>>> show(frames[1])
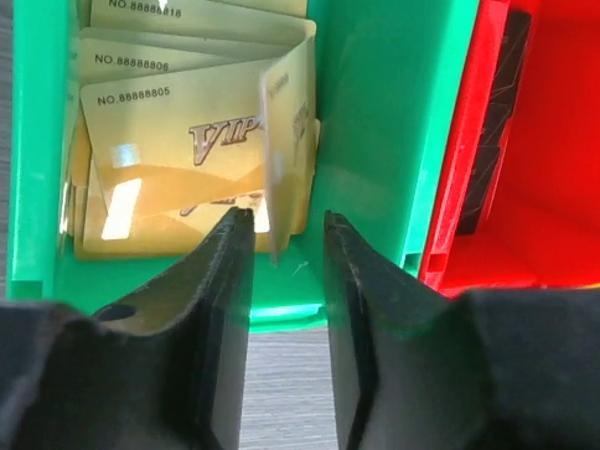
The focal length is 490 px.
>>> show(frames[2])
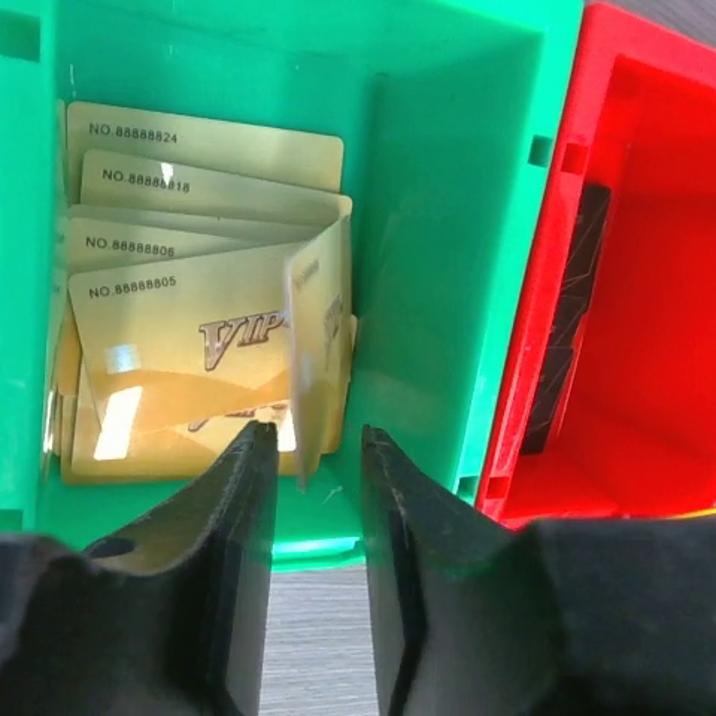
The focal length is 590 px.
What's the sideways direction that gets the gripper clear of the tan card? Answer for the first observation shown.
right
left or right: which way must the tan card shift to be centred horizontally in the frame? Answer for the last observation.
right
